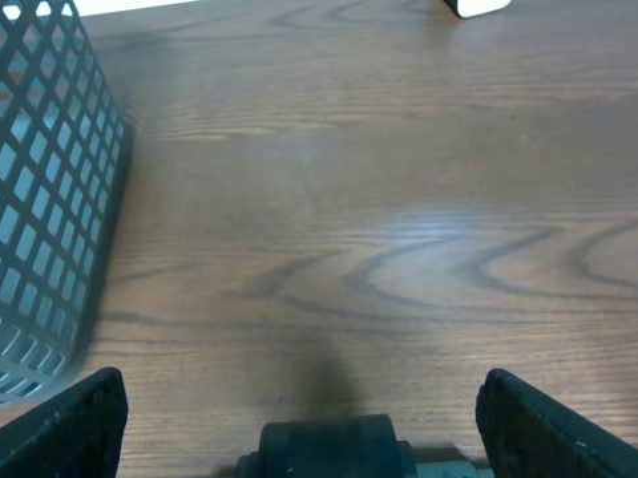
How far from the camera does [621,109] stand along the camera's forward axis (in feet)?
1.738

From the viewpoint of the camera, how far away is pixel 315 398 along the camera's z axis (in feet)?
1.214

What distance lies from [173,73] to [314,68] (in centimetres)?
20.2

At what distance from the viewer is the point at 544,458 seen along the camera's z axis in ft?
0.244

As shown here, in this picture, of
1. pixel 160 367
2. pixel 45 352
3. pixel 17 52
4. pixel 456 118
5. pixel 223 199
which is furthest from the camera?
pixel 456 118

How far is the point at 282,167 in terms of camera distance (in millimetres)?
505

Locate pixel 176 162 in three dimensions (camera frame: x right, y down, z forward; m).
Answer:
(-0.174, -0.093, 0.517)

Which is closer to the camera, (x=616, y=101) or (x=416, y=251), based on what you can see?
(x=416, y=251)

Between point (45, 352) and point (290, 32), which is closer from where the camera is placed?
point (45, 352)

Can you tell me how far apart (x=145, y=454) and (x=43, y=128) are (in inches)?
10.91

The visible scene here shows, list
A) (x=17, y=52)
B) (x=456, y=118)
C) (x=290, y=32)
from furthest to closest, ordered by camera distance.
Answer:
(x=290, y=32) → (x=456, y=118) → (x=17, y=52)

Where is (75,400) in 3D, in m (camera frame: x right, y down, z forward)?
(-0.045, 0.030, 0.077)

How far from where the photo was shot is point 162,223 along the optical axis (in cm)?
47.1

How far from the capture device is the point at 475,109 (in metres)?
0.540

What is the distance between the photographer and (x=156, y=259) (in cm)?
44.7

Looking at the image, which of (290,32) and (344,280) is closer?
(344,280)

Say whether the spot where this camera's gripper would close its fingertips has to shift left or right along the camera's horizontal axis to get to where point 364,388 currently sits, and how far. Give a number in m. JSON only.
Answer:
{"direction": "right", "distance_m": 0.044}

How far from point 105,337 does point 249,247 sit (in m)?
0.164

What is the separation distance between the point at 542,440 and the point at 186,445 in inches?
13.61

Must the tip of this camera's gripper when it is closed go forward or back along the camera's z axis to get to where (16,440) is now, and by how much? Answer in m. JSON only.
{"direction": "back", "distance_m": 0.033}

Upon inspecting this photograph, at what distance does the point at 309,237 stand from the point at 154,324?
176mm

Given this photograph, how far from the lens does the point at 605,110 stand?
529 mm

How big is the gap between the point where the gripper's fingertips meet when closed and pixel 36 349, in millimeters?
305

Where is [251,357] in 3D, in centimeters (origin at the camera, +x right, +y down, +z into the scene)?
(-6.1, 10.8, 39.0)

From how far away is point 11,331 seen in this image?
28.2 centimetres

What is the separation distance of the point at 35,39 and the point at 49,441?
0.361 m

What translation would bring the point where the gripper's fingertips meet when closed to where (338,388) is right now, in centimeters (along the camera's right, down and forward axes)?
(2.2, 9.5, 27.9)
